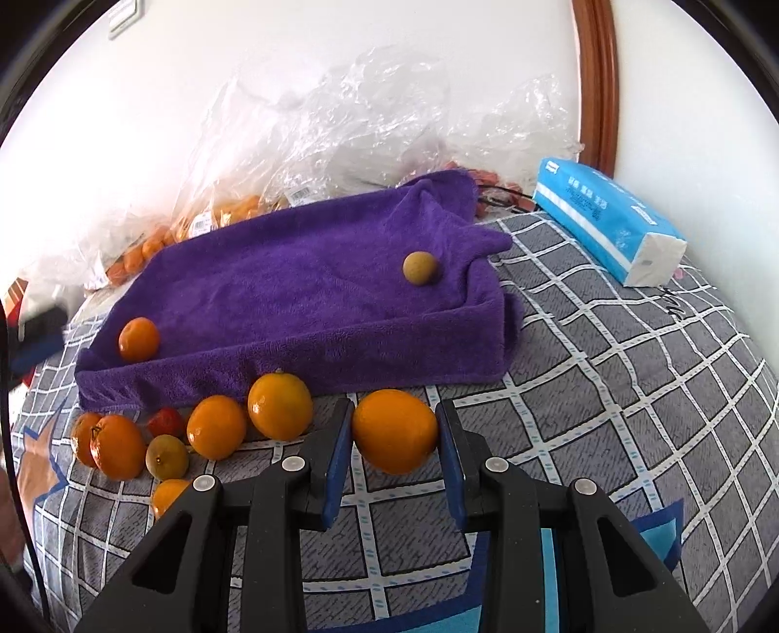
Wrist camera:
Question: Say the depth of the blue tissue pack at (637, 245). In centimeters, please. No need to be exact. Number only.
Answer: 16

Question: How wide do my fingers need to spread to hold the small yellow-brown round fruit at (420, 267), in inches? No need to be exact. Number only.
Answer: 1

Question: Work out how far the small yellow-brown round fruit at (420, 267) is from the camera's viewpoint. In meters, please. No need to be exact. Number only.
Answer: 0.21

